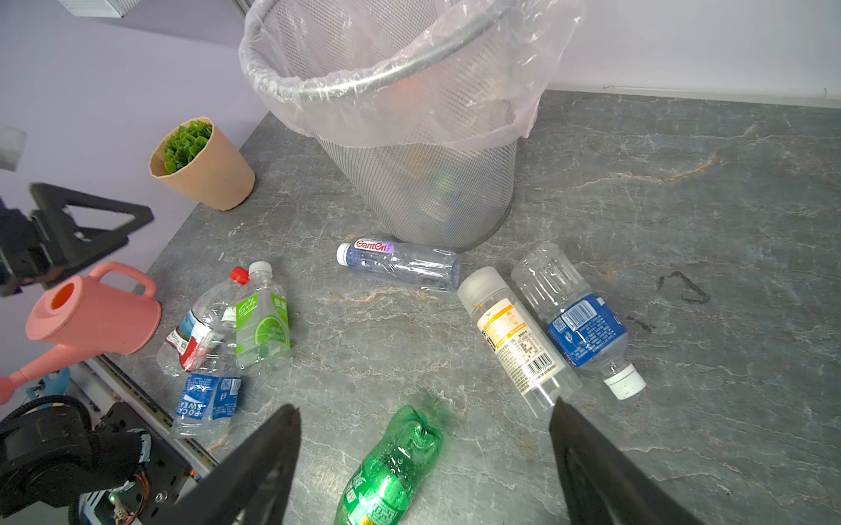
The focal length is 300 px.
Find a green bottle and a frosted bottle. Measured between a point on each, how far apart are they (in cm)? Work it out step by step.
Green bottle: pixel (391, 468), depth ≈ 29.1 cm
Frosted bottle: pixel (514, 336), depth ≈ 31.0 cm
Offset in the image plane ≈ 17.3 cm
Depth offset = 31.0 − 29.1 = 1.9 cm
Distance = √(offset in the image plane² + depth offset²) = √(17.3² + 1.9²) = 17.4 cm
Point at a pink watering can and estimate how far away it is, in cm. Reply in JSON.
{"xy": [91, 313], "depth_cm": 45.1}
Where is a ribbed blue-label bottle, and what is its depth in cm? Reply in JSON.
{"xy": [578, 327], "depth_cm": 29.6}
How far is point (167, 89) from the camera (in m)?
0.604
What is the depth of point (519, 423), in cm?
32.6
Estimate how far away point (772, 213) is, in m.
0.349
